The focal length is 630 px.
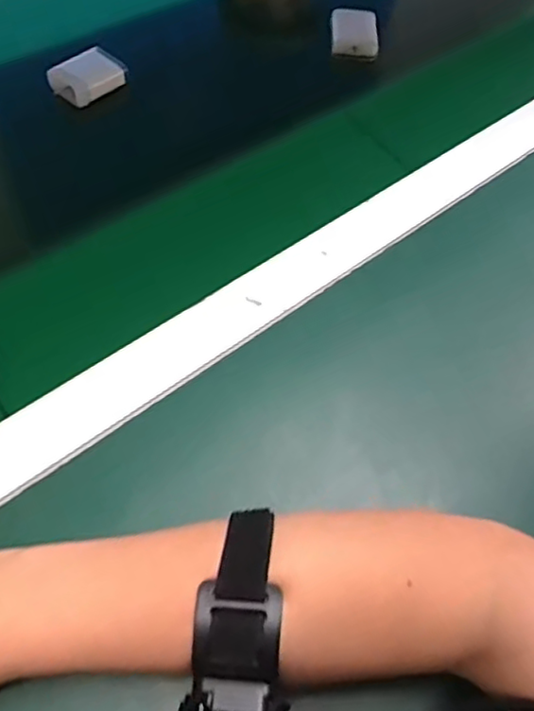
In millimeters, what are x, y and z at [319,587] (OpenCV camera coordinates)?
(22, 97, 277)

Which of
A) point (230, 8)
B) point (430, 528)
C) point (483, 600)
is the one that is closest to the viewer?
point (483, 600)

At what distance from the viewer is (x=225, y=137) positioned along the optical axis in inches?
62.12

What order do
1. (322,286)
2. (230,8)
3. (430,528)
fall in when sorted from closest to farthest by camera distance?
(430,528)
(322,286)
(230,8)

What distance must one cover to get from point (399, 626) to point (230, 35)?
1411 millimetres

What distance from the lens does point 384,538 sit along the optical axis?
0.952 feet

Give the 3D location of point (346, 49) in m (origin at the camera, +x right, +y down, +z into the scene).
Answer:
(0.073, -0.282, 0.561)

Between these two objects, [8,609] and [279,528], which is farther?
[279,528]

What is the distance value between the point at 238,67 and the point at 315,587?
1408mm

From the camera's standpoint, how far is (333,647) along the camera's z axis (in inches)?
10.74

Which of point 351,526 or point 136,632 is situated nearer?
point 136,632

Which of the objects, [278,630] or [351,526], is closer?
[278,630]

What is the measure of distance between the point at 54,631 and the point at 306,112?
1500 millimetres

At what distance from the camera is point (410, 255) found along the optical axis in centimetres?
68.5

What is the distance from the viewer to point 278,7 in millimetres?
1348

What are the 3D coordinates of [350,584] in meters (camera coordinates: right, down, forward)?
(0.035, 0.096, 0.277)

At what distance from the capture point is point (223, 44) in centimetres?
141.0

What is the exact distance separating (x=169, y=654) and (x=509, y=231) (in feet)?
1.66

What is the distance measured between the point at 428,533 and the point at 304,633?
0.07 metres

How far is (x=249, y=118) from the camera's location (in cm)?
152.8

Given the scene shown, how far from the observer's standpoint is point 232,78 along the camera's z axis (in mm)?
1465

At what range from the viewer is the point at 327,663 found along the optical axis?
0.898 ft

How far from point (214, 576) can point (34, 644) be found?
0.08m
